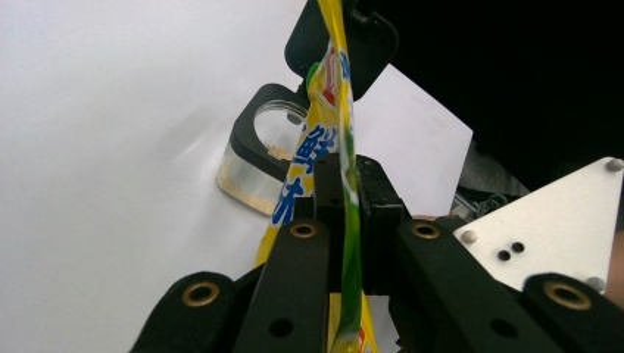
Q1. The spot at x=178, y=174 and the spot at x=376, y=190: which of them is farther from the lens?
A1. The spot at x=178, y=174

Q2. Quick one: depth of the spot at x=124, y=191?
A2. About 0.255 m

Q3. is the spot at x=2, y=134 more distant from the lens than the spot at x=524, y=190
A3. Nope

Q4. What is the depth value of the spot at x=271, y=206?
A4. About 0.282 m

